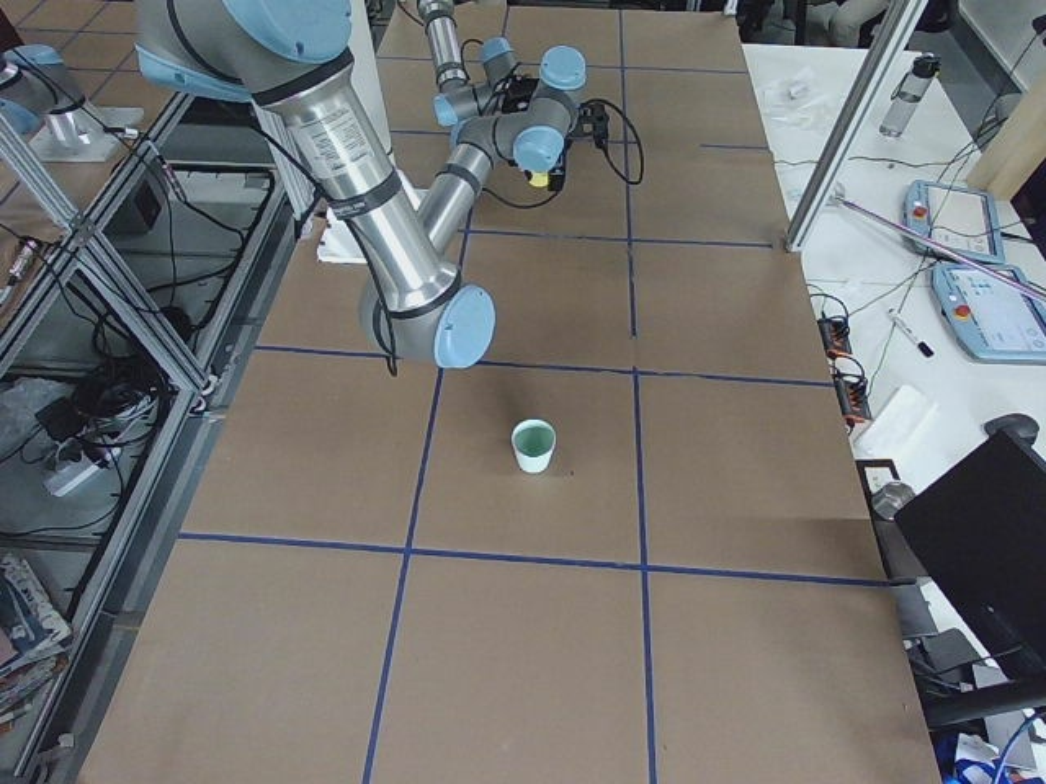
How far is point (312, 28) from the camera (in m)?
0.57
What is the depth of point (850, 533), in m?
1.04
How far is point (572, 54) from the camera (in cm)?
98.3
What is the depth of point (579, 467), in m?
1.11
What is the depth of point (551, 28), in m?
2.07
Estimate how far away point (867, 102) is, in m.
1.12
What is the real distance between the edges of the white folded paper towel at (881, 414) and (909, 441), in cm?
7.6
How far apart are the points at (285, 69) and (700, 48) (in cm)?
182.1
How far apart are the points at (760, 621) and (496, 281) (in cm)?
86.5
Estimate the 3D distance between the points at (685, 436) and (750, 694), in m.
0.44
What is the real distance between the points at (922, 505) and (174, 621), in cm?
118.9
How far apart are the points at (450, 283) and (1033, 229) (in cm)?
184.2
